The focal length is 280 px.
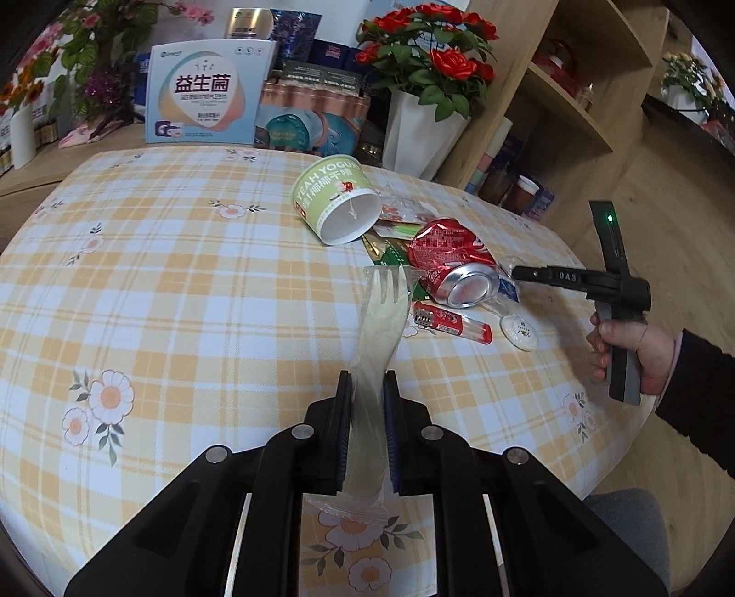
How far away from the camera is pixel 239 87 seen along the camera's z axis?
0.39 meters

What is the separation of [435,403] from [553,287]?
371 mm

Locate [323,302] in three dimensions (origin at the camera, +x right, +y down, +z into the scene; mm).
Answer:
(-36, -2, 235)

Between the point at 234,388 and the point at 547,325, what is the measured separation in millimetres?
376

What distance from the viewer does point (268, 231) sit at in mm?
274

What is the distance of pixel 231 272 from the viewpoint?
0.23 m

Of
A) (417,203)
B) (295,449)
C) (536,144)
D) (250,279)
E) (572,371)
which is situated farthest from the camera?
(536,144)

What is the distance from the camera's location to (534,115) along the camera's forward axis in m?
0.70

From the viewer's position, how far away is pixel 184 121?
406 millimetres

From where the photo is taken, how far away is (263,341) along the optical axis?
193 millimetres

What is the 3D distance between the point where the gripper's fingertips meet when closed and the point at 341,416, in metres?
0.05

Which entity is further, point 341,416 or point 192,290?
point 192,290

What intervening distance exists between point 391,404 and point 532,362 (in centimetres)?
25.3

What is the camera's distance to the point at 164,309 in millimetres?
178

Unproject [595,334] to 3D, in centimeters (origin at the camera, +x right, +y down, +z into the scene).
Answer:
(26.0, 3.3, 24.1)

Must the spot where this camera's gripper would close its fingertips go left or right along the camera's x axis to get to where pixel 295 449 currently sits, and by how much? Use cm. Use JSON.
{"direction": "left", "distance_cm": 1.9}

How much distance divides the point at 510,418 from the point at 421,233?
0.21 metres

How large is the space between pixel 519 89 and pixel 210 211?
0.91 meters

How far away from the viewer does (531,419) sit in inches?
8.62

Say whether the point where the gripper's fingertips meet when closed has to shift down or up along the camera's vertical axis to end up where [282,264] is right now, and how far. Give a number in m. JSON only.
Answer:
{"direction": "up", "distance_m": 0.072}

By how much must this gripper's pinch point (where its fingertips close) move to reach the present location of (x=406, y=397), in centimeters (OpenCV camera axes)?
(3.0, 3.3, 7.0)

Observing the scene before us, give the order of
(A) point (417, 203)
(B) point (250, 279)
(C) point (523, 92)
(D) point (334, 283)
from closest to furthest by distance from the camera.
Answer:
(B) point (250, 279)
(D) point (334, 283)
(A) point (417, 203)
(C) point (523, 92)

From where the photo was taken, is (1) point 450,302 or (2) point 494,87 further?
(2) point 494,87

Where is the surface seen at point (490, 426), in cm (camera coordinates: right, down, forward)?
(10.3, 10.0, 20.2)

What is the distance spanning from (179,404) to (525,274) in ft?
1.22

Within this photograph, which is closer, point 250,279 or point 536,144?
point 250,279

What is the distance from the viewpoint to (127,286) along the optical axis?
0.17 meters
